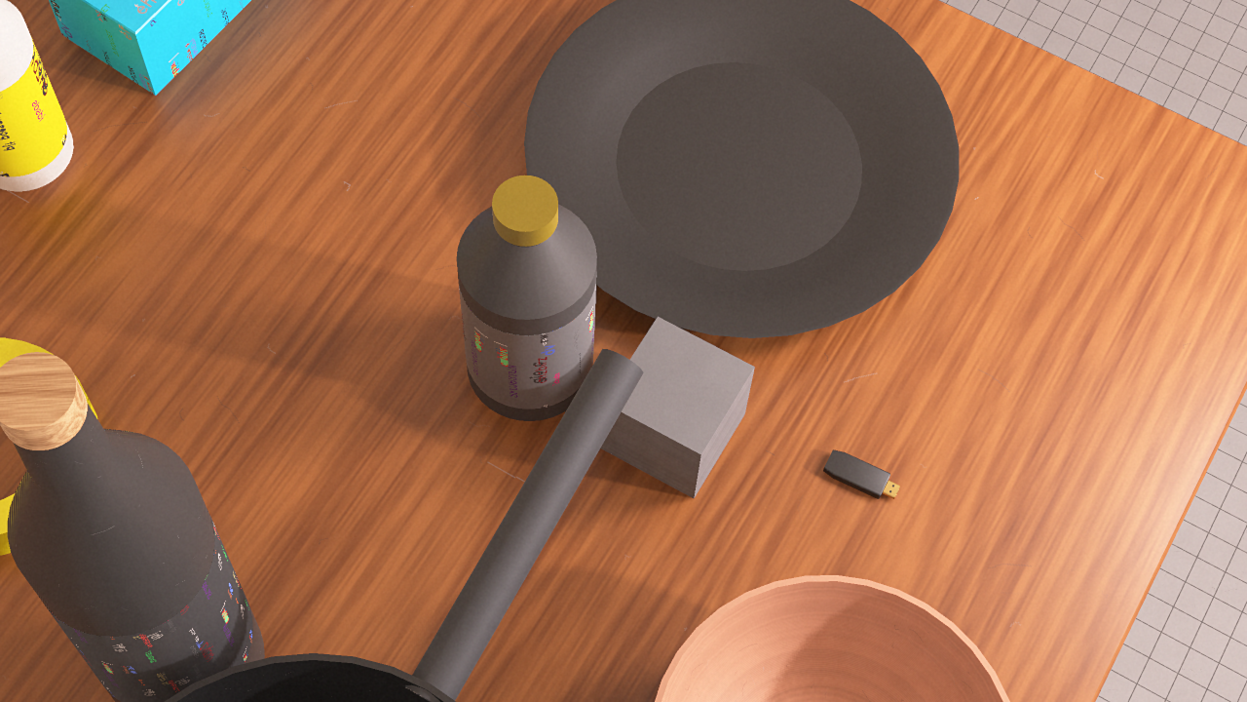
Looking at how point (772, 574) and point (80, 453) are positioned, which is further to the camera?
point (772, 574)

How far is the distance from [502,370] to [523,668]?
146mm

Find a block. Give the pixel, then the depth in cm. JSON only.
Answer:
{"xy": [680, 408], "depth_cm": 92.4}

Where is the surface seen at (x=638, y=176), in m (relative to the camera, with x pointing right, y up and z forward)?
(0.008, 0.097, 1.045)

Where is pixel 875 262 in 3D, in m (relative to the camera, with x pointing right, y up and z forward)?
(0.136, 0.048, 1.011)

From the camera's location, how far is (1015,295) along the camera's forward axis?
102.2cm

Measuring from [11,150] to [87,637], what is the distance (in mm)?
337

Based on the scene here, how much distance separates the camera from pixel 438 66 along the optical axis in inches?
42.49

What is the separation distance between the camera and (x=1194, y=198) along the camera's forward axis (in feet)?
3.46

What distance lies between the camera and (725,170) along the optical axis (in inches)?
41.28

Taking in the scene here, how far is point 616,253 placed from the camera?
3.318ft

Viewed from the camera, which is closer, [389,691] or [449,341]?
[389,691]

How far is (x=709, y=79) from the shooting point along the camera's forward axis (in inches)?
42.37

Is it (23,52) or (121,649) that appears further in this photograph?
(23,52)

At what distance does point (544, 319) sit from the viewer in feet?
2.89

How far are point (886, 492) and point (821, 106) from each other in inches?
9.40

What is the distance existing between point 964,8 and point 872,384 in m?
1.39

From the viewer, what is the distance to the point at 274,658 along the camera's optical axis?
2.618 ft

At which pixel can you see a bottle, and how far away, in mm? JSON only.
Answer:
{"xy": [118, 542], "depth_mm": 715}
